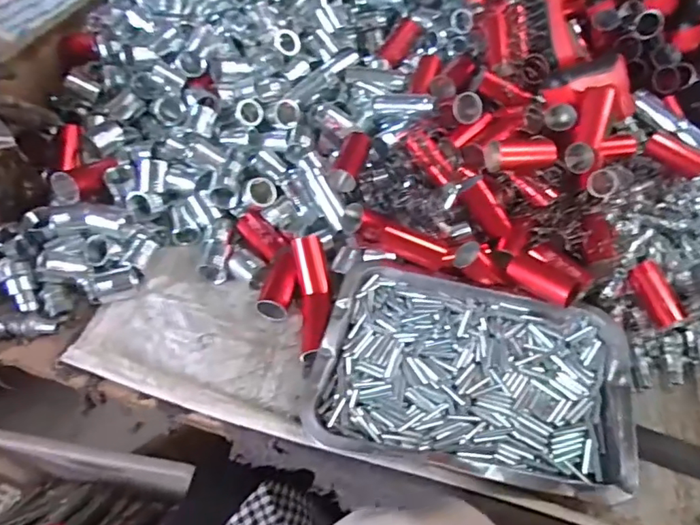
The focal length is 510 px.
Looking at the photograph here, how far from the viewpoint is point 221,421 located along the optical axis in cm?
42.5

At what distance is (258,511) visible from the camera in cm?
48.5

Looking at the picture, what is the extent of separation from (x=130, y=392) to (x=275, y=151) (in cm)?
27.6

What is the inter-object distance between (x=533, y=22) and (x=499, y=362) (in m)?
0.39

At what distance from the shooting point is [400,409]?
1.371 feet

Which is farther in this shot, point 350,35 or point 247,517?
point 350,35

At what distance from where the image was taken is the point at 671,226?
20.24 inches

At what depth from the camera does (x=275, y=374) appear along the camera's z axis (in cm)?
45.6

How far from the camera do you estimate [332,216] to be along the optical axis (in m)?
0.53

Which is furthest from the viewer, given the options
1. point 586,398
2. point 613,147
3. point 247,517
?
point 613,147

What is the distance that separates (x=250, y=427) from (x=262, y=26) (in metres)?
0.46

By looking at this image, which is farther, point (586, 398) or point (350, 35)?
point (350, 35)

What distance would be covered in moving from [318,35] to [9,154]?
0.34 meters

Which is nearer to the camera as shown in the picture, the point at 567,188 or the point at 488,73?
the point at 567,188

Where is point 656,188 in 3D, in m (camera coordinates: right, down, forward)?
(0.336, -0.081, 0.536)

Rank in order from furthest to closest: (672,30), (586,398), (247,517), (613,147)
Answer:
(672,30)
(613,147)
(247,517)
(586,398)

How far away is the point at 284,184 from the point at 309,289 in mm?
131

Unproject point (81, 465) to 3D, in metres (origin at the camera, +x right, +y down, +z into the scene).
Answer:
(-0.385, 0.293, 0.763)

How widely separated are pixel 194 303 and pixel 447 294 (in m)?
0.24

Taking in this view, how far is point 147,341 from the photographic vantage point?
1.568ft

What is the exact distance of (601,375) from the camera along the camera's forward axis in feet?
1.40

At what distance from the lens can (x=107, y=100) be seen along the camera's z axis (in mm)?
585

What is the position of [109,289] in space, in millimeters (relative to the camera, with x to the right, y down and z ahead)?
(-221, 25, 487)
